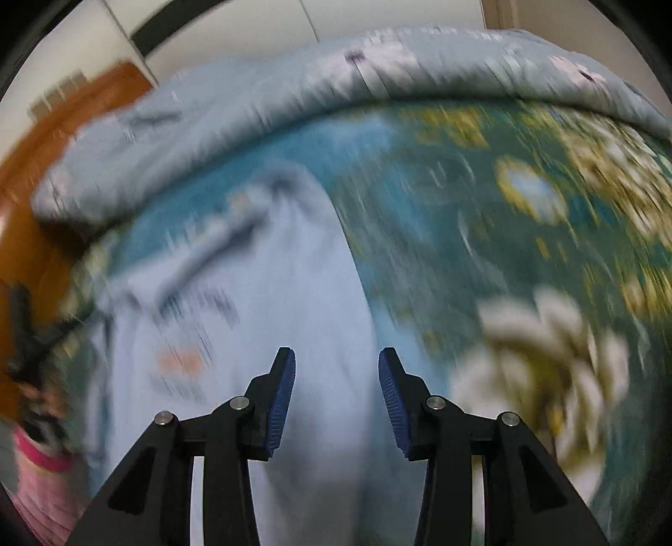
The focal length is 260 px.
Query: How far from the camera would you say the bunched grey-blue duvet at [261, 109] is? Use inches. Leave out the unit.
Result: 13.4
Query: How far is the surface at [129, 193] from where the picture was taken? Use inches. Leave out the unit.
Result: 16.9
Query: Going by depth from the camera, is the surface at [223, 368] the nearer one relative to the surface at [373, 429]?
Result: no
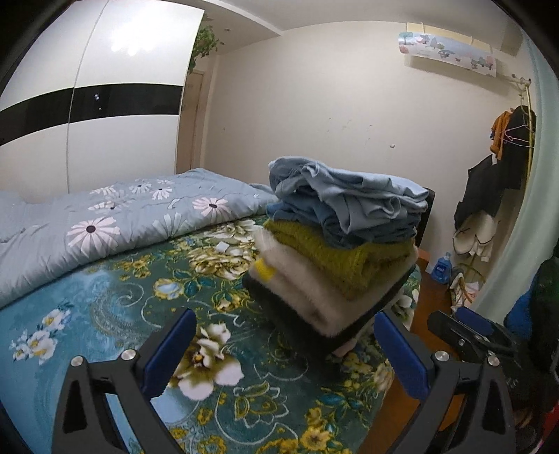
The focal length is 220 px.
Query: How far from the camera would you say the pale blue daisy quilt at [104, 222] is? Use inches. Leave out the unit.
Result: 19.5
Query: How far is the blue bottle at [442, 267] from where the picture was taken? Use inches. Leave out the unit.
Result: 56.9
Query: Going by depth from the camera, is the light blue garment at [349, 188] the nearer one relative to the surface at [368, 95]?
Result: yes
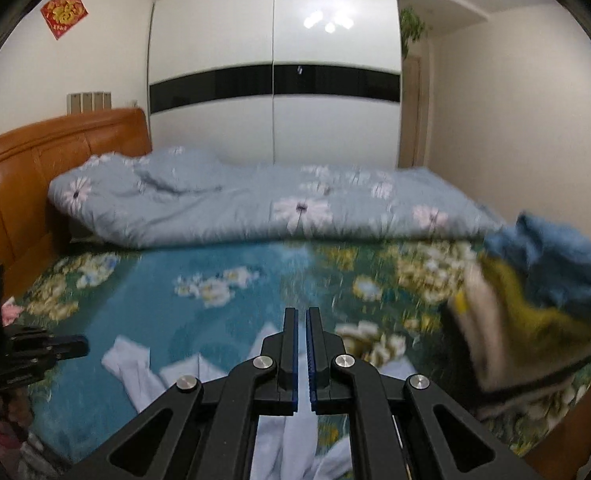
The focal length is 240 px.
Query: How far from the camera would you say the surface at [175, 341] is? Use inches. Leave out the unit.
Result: 16.3
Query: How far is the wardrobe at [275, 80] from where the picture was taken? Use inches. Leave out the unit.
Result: 60.6
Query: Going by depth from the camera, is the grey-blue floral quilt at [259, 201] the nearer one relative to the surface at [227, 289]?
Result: no
